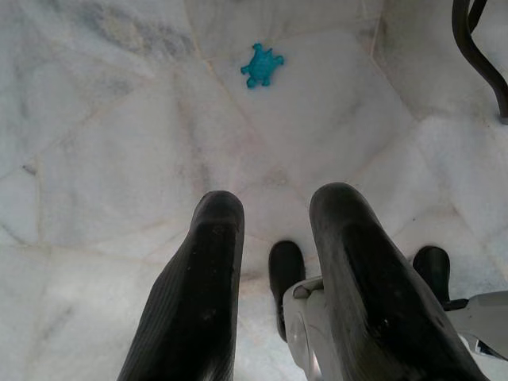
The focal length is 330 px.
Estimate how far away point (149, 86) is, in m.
0.68
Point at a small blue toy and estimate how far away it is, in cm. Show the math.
Pixel: (263, 63)
Endpoints: (247, 85), (271, 49)
Size in the image = sqrt((271 - 247)**2 + (85 - 49)**2) = 43 px
Physical size ~ 9.0 cm
Depth = focal length * physical size / size in the image = 330 * 9.0 / 43 = 69.1 cm
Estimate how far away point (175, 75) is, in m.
0.68
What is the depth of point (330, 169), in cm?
66.6
